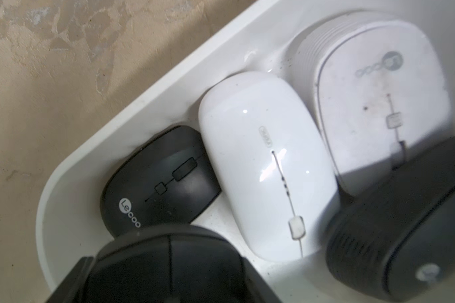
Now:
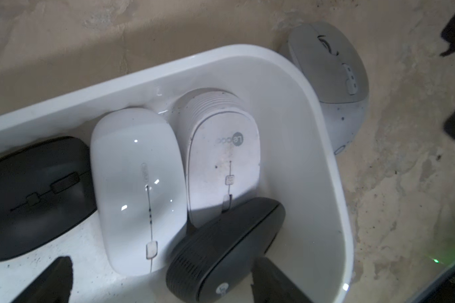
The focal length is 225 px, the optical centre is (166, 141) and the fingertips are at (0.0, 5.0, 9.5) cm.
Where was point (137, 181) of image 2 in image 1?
[258, 149]
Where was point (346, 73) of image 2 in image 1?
out of view
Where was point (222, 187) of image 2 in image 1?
[383, 133]
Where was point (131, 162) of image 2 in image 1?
[246, 129]
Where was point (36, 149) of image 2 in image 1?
[154, 143]
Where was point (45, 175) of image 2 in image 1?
[166, 165]
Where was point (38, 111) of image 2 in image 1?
[141, 102]
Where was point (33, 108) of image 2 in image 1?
[136, 101]
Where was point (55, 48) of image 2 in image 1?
[148, 53]
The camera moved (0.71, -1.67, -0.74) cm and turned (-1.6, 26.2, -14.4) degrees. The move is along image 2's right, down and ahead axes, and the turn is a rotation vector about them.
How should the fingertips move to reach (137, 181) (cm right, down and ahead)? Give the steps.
Same point in image 1: (258, 149)
Lens distortion: small
Without the rotation = (258, 149) rotated by (1.6, -26.2, 14.4) degrees = (148, 151)
Parallax in y = 151 - 181 = -30 px
Pixels from centre = 151 - 141 = 10 px
Depth = (focal length * move down - pixels from centre * move ahead) / parallax = (225 * (-1.67) - 10 * (-0.74)) / (-30) = (-375.75 - (-7.4)) / (-30) = -368.35 / (-30) = 12.3 cm
Right of the camera = (x - centre x) * depth / focal length = (137 - 166) * 12.3 / 225 = -1.6 cm
Down from the camera = (y - centre y) * depth / focal length = (181 - 141) * 12.3 / 225 = 2.2 cm
Offset = (right, down, depth) - fingertips = (-1.6, 2.2, 12.3) - (0.0, 5.0, 9.5) = (-1.6, -2.8, 2.8) cm
Between the fingers? no
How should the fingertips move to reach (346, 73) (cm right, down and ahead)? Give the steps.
Same point in image 1: out of view, so can't triangulate
Depth ≈ 16.1 cm
Right of the camera ≈ 13.0 cm
Down from the camera ≈ -4.6 cm
Offset = (right, down, depth) - fingertips = (13.0, -4.6, 16.1) - (0.0, 5.0, 9.5) = (13.0, -9.6, 6.6) cm
Between the fingers? no
